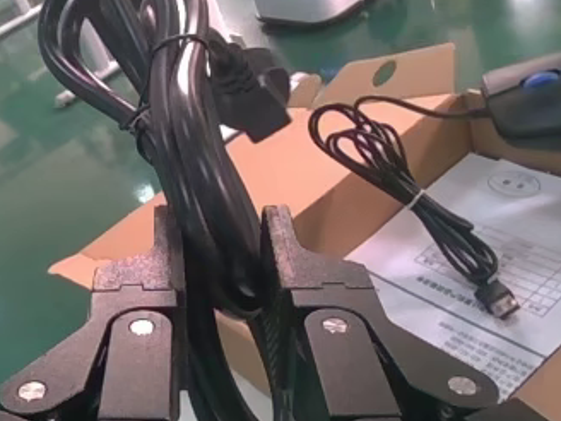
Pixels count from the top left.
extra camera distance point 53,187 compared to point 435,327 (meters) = 1.92
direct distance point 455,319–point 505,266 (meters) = 0.05
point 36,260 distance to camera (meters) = 2.03
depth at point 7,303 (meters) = 1.91
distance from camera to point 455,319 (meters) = 0.42
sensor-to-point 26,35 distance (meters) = 3.83
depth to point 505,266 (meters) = 0.44
